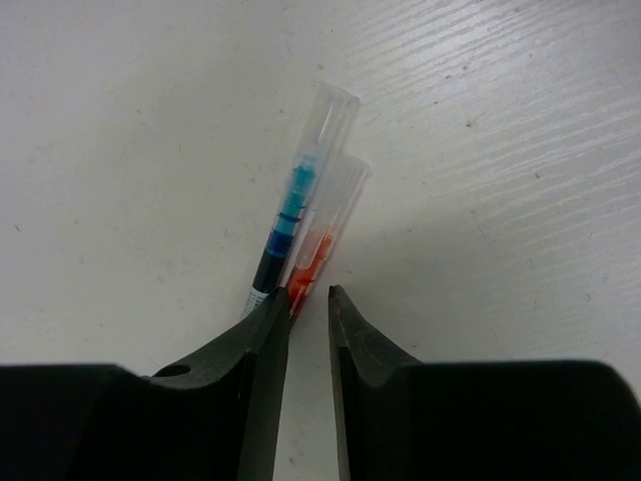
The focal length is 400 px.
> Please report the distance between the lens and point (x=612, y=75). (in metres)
about 0.121m
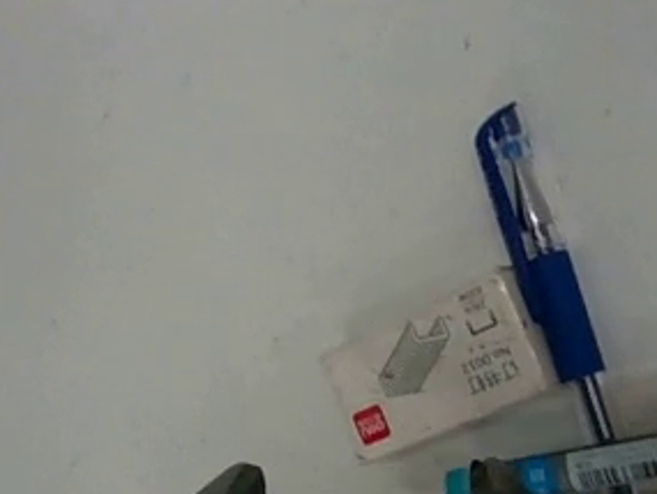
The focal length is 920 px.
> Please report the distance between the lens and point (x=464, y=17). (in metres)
about 0.224m
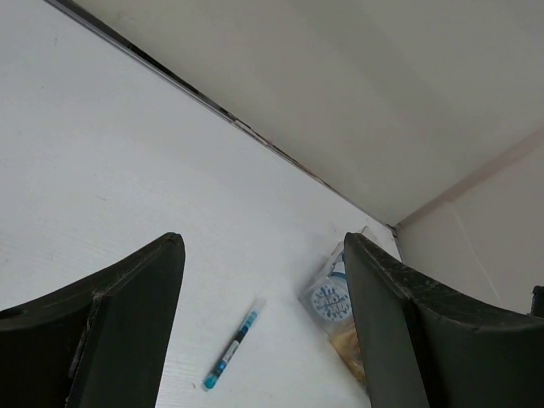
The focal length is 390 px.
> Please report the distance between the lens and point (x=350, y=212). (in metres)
about 0.872m
